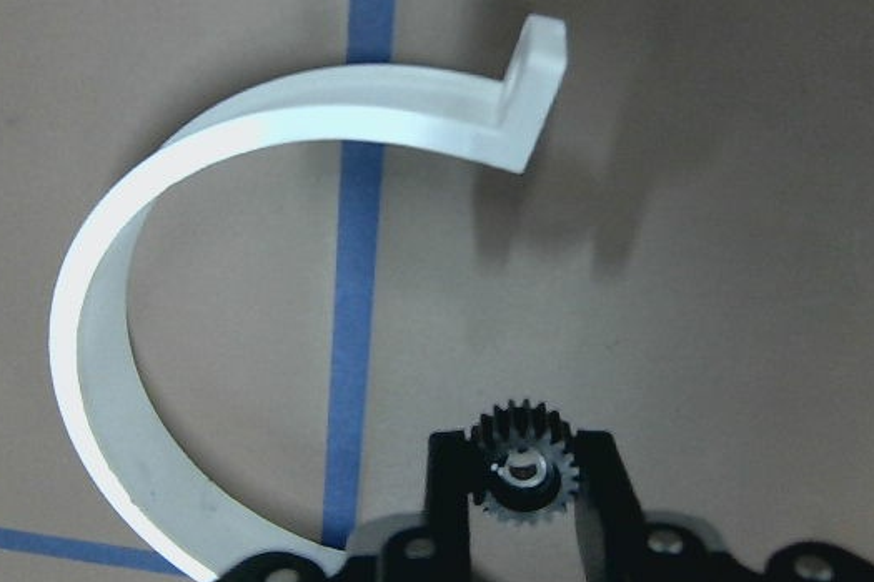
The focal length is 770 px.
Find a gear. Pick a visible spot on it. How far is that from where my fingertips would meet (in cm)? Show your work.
Where the fingertips would meet: pixel (520, 479), depth ~ 16.0 cm
Gear: pixel (531, 473), depth ~ 14.2 cm
Ahead = object depth - fingertip depth = 14.2 - 16.0 = -1.8 cm
Right of the fingertips ~ 0.1 cm
Down from the fingertips ~ -0.8 cm
Straight-line distance = sqrt(ahead**2 + right**2 + down**2) = sqrt((-1.8)**2 + 0.1**2 + (-0.8)**2) = 2.0 cm
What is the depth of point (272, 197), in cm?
18.9
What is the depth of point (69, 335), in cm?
18.3
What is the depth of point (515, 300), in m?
0.197
